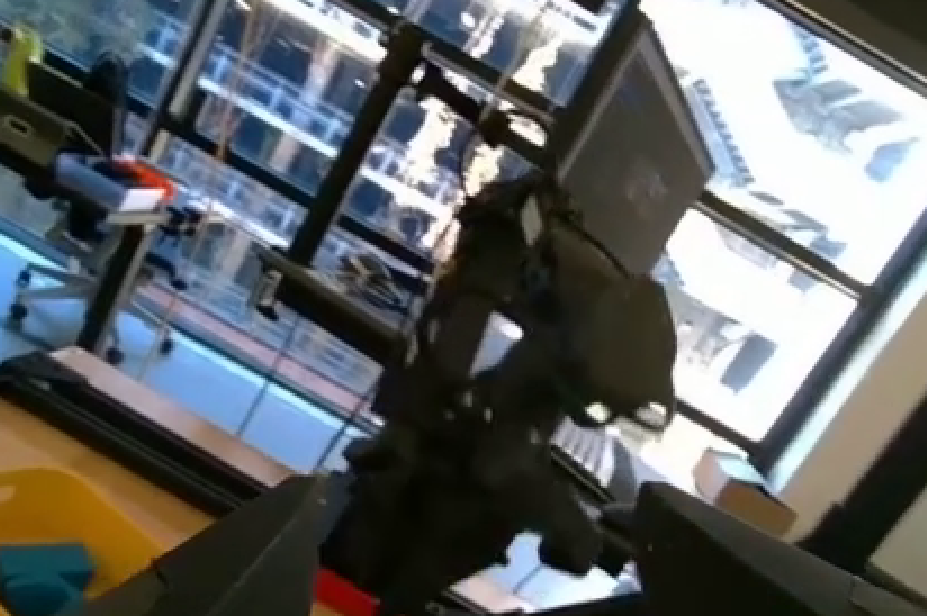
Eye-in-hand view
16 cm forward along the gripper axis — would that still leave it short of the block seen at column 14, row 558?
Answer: Yep.
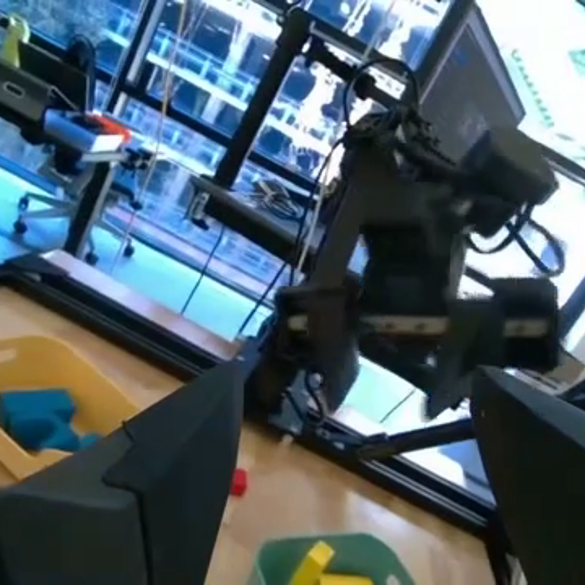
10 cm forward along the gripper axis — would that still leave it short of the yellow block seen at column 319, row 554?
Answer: Yep.
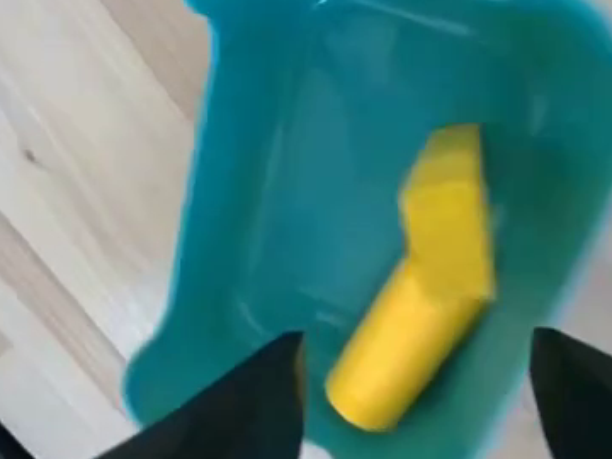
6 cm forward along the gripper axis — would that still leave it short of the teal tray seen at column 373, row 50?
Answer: Yep.
